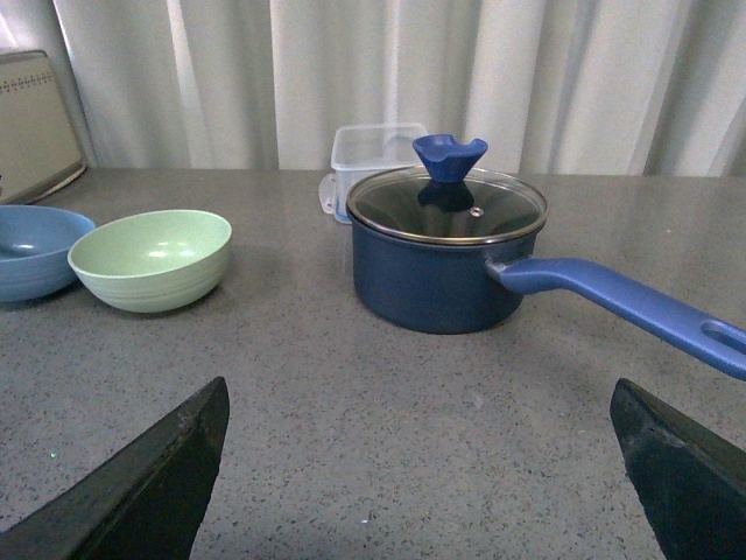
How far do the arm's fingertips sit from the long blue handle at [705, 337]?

About 20.5 cm

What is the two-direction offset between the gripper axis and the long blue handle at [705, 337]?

Right by 15.8 cm and down by 6.8 cm

